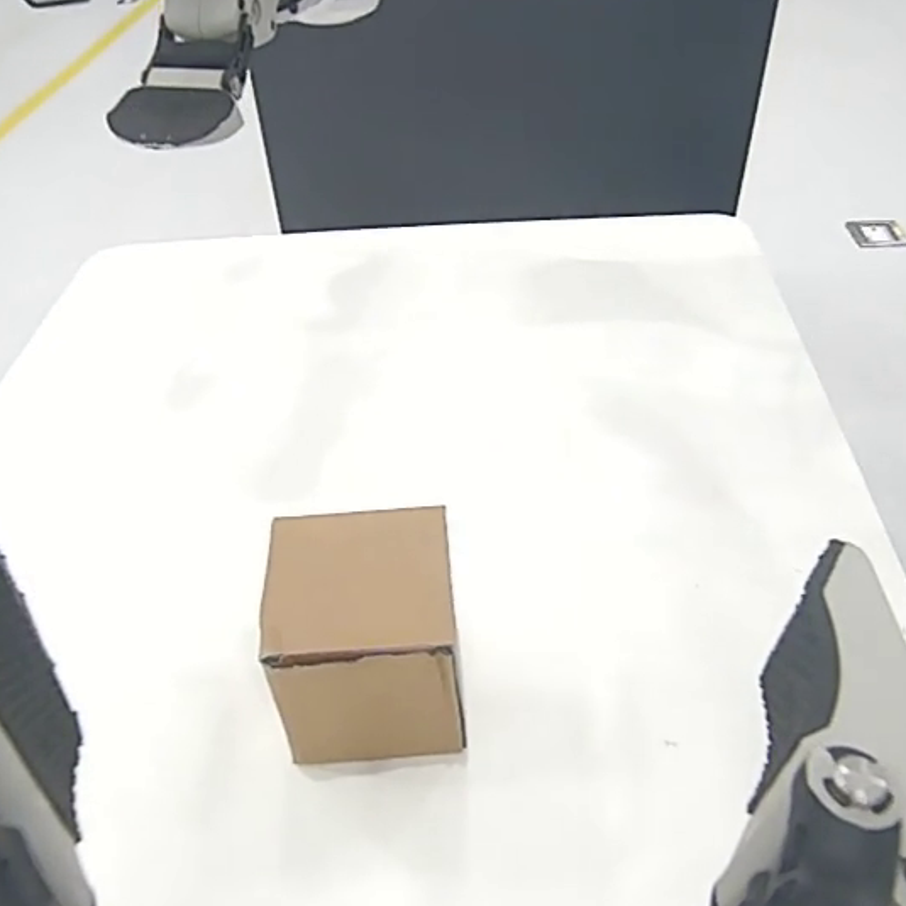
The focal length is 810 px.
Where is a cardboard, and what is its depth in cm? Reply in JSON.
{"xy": [358, 639], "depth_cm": 32.4}
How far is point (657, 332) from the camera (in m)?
0.582
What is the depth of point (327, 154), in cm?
126.0
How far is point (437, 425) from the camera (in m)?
0.539
